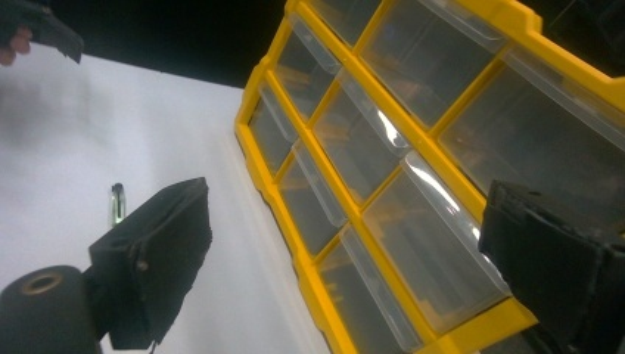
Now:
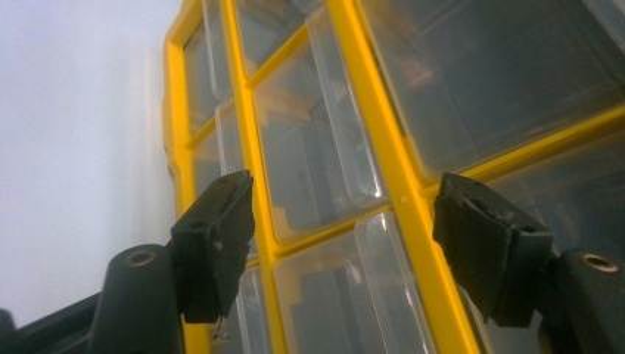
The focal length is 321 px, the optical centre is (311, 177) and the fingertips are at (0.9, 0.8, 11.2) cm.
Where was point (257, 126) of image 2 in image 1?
[322, 148]
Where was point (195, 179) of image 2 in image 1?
[285, 203]
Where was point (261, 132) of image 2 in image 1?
[326, 151]
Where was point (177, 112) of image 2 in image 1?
[259, 164]
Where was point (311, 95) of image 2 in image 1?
[345, 124]
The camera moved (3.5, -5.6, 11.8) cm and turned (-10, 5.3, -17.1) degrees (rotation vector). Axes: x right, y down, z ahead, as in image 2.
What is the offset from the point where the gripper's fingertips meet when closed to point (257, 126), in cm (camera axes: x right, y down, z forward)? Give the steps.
In image 1: (322, 148)
Lens distortion: small
Without the rotation = (322, 148) rotated by (10, -5.3, 17.1) degrees = (309, 91)
Shift in x = 309 - 257 = 52 px
Pixels from centre = 309 - 311 = -2 px
Depth = (focal length * move right - pixels from centre * move ahead) / shift = (321 * 3.5 - (-2) * 11.8) / 52 = (1123.5 - (-23.6)) / 52 = 1147.1 / 52 = 22.1 cm
Right of the camera = (x - centre x) * depth / focal length = (257 - 311) * 22.1 / 321 = -3.7 cm
Down from the camera = (y - centre y) * depth / focal length = (126 - 177) * 22.1 / 321 = -3.5 cm
From the fingertips = (right, down, depth) - fingertips = (-3.7, -3.5, 22.1) - (0.9, 0.8, 11.2) = (-4.6, -4.3, 10.9) cm
Between the fingers? no
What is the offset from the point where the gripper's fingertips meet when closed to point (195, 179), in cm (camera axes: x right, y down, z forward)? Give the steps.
In image 1: (285, 203)
Lens distortion: small
Without the rotation = (285, 203) rotated by (10, -5.3, 17.1) degrees = (257, 134)
Shift in x = 257 - 195 = 62 px
Pixels from centre = 257 - 311 = -54 px
Depth = (focal length * move right - pixels from centre * move ahead) / shift = (321 * 3.5 - (-54) * 11.8) / 62 = (1123.5 - (-637.2)) / 62 = 1760.7 / 62 = 28.4 cm
Right of the camera = (x - centre x) * depth / focal length = (195 - 311) * 28.4 / 321 = -10.3 cm
Down from the camera = (y - centre y) * depth / focal length = (179 - 177) * 28.4 / 321 = 0.2 cm
From the fingertips = (right, down, depth) - fingertips = (-10.3, 0.2, 28.4) - (0.9, 0.8, 11.2) = (-11.2, -0.6, 17.2) cm
Between the fingers? no
